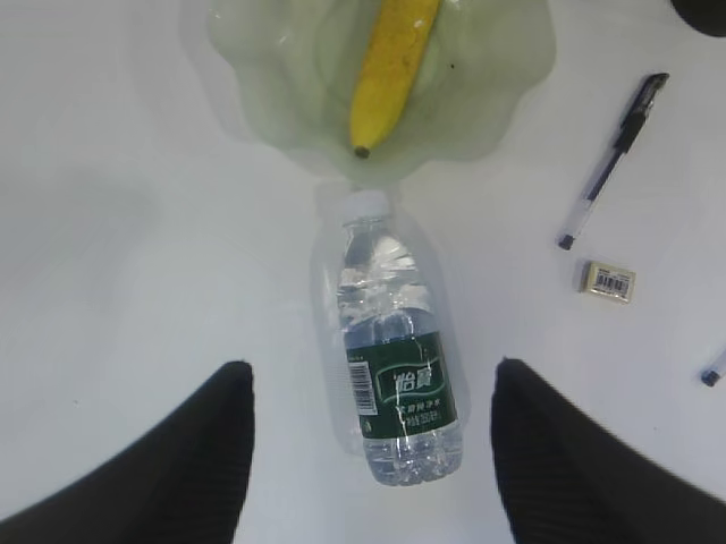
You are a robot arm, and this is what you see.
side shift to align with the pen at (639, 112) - right 19.2 cm
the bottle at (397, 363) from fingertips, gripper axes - right 1.6 cm; down 10.3 cm; forward 17.7 cm
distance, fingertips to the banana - 29.9 cm
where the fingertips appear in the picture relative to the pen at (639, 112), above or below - below
